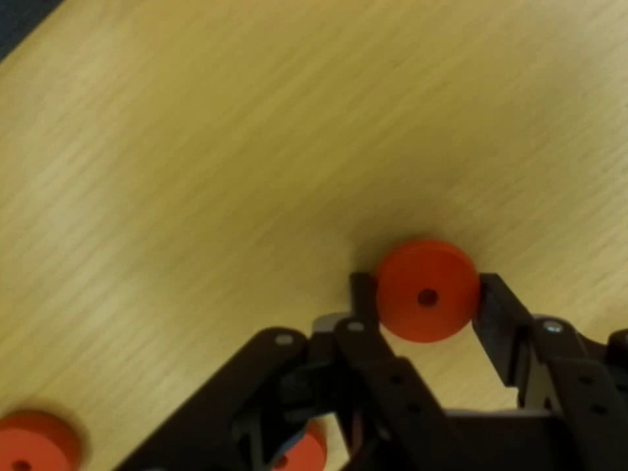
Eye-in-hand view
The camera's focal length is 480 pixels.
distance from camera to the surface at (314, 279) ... 17.4 centimeters
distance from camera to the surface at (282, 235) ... 16.9 centimeters
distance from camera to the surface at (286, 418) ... 11.8 centimeters
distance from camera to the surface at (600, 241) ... 16.9 centimeters
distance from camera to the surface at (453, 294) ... 16.0 centimeters
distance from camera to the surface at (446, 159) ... 16.0 centimeters
